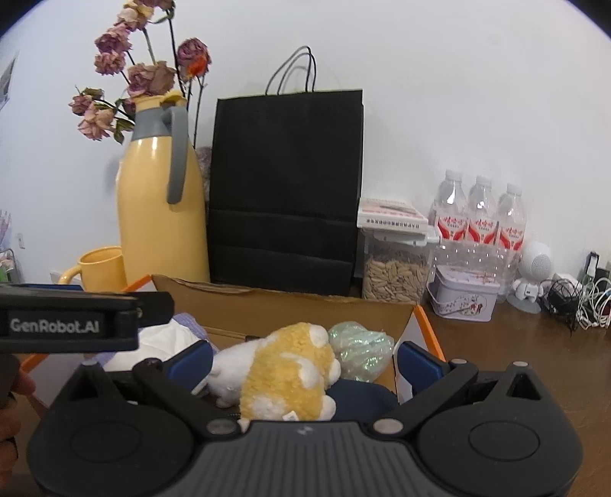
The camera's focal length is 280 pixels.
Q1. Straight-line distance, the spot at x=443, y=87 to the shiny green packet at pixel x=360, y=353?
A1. 492 millimetres

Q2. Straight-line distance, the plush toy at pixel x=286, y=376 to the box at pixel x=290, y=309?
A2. 153 millimetres

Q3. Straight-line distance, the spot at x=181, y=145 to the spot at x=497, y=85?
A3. 566 millimetres

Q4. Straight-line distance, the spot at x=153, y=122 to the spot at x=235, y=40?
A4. 329 millimetres

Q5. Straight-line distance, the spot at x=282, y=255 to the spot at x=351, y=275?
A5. 115 millimetres

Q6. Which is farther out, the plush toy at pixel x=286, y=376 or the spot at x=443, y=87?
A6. The spot at x=443, y=87

